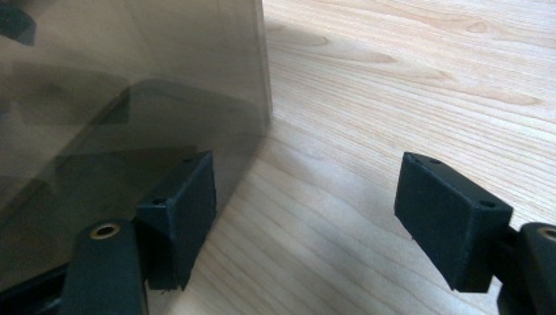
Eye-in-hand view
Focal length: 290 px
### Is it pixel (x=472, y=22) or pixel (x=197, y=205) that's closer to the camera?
It's pixel (x=197, y=205).

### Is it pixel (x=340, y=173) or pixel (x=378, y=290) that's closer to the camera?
It's pixel (x=378, y=290).

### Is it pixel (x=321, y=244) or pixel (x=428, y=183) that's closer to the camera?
It's pixel (x=428, y=183).

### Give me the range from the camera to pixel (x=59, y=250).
I'd say 5.7 in.

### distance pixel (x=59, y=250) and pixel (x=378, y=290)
It comes to 6.1 in.

